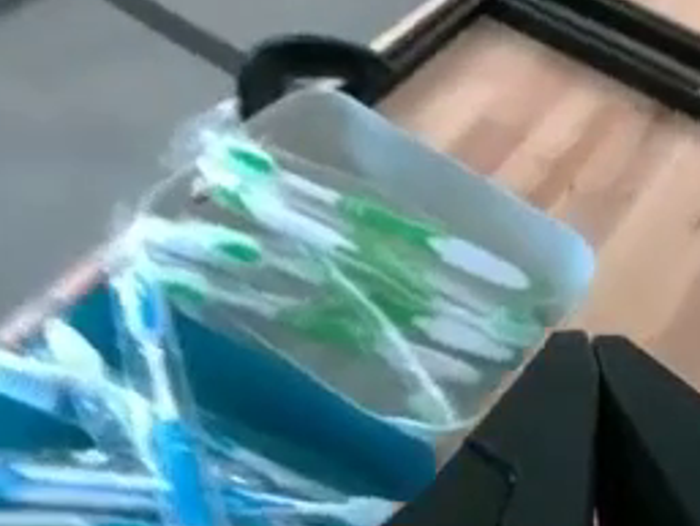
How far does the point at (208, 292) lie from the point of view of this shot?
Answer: That's 0.426 m.
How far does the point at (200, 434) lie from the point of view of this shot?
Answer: That's 0.378 m.
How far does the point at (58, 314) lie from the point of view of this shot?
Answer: That's 0.409 m.
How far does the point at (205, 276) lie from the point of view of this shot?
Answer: That's 0.425 m.
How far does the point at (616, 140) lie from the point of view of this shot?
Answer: That's 0.603 m.
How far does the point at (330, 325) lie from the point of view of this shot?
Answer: That's 0.439 m.
